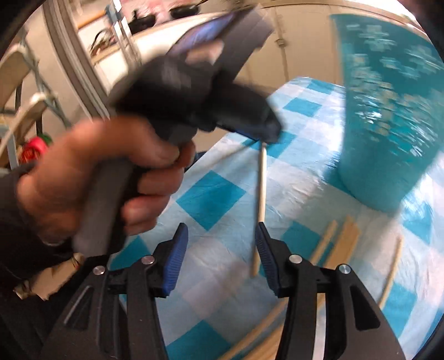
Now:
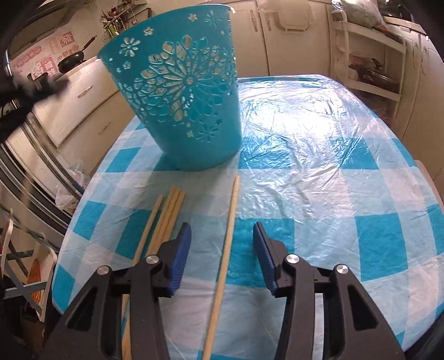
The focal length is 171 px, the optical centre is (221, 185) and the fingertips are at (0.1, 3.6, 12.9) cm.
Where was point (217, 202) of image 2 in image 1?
[382, 257]
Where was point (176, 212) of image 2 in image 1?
[351, 252]
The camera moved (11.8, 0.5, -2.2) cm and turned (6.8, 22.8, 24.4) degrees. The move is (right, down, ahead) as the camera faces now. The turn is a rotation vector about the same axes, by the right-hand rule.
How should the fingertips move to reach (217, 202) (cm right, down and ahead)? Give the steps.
In image 1: (382, 257)
Lens distortion: too large to triangulate
Depth by eye ≈ 15.6 cm
Right of the camera = (x − centre x) × depth ÷ focal length = (217 − 221) × 15.6 ÷ 171 = -0.4 cm
Down from the camera = (y − centre y) × depth ÷ focal length = (202 − 185) × 15.6 ÷ 171 = 1.6 cm
From the fingertips = (right, down, depth) − fingertips = (-0.4, 1.6, 15.6) − (0.1, 3.6, 12.9) = (-0.5, -2.0, 2.7) cm
Between the fingers? no
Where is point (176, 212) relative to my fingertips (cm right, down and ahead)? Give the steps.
In image 1: (351, 252)
Lens distortion: too large to triangulate
Depth by eye ≈ 15.6 cm
Right of the camera ≈ -4.3 cm
Down from the camera ≈ 2.5 cm
From the fingertips = (right, down, depth) − fingertips = (-4.3, 2.5, 15.6) − (0.1, 3.6, 12.9) = (-4.4, -1.1, 2.7) cm
Between the fingers? no
